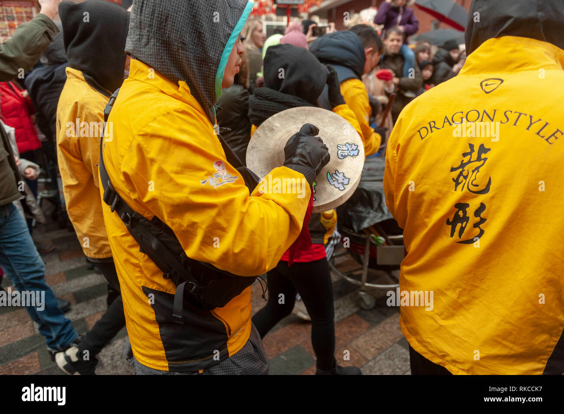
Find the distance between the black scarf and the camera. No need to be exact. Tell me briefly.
Close to 1.8 m.
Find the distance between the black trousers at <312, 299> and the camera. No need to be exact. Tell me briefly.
Close to 1.9 m.
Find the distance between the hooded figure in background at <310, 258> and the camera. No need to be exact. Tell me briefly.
Close to 1.9 m.
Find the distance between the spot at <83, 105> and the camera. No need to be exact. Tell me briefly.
Close to 1.8 m.
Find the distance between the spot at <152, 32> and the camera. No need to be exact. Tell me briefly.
Close to 1.2 m.
